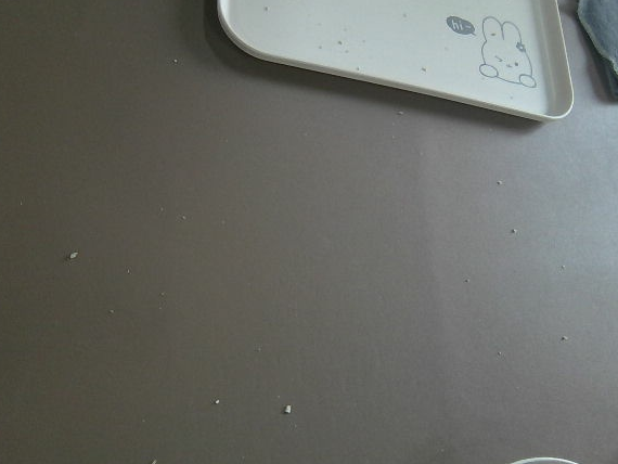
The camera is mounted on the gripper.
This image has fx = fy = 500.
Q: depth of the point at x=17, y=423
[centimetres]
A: 23.9 cm
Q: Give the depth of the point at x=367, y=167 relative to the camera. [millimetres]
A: 348 mm
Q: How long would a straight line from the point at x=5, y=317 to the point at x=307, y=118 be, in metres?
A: 0.210 m
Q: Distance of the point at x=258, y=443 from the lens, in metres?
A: 0.276 m
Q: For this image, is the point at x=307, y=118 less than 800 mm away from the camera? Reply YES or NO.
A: YES
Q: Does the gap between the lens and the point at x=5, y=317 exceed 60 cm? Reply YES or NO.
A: NO
